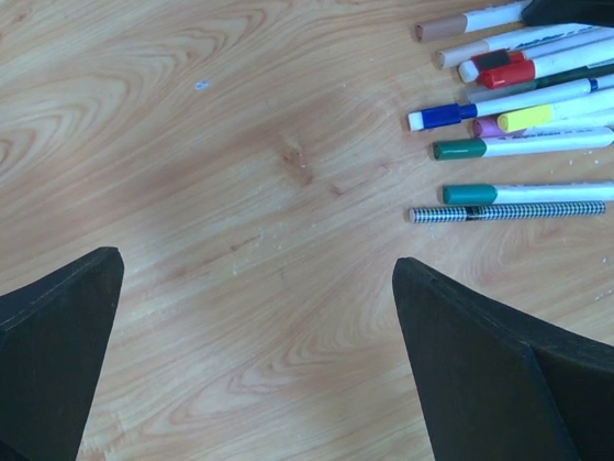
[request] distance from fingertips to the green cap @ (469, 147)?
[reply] Approximately 21.4 cm.
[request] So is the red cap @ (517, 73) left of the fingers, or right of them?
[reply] Confirmed: right.
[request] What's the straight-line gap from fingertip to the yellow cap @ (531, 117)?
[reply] 23.8 cm in a straight line.
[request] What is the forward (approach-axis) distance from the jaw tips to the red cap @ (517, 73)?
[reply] The red cap @ (517, 73) is 17.5 cm ahead.
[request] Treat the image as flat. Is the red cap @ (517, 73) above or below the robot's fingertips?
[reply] In the image, the red cap @ (517, 73) is above the robot's fingertips.
